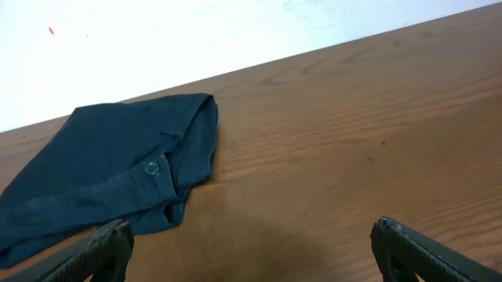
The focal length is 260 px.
measured depth of the navy cloth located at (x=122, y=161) = 34.3 centimeters.
TCP lateral offset to the navy cloth = Left 17.6 centimeters.
